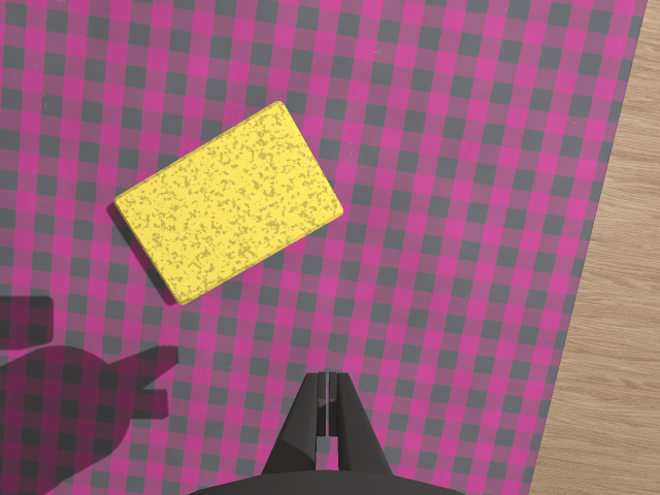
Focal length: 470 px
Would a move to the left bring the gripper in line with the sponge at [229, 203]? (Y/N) Y
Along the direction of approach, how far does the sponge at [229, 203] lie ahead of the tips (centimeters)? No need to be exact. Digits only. 13
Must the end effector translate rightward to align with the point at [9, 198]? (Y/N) N
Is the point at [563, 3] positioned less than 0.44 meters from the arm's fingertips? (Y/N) Y
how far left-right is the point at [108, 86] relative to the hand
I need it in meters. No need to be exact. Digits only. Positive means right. -0.12
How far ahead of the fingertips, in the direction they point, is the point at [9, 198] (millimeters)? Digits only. 153
